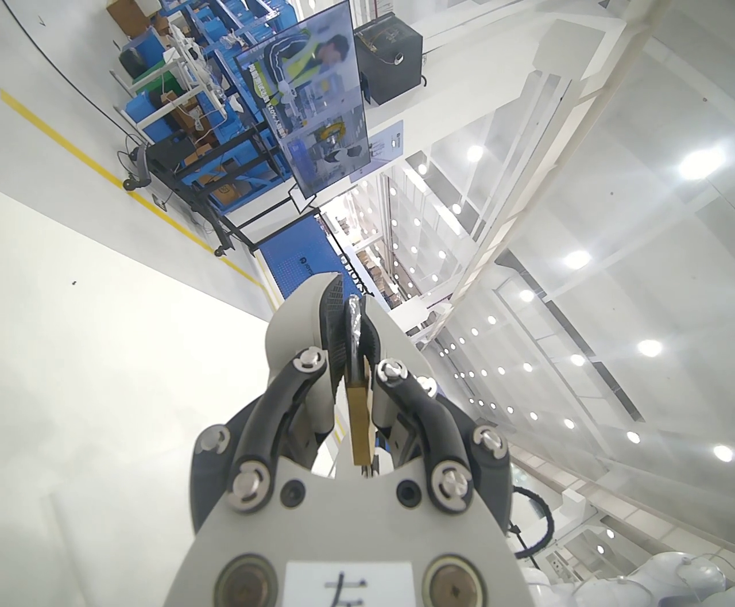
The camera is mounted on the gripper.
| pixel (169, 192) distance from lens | 7.4 feet |
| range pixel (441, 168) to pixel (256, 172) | 22.6 feet |
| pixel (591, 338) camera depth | 22.8 feet |
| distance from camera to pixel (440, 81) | 10.3 feet |
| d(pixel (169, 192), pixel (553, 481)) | 33.9 feet |
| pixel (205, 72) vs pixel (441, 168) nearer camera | pixel (205, 72) |
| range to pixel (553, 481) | 23.4 feet |
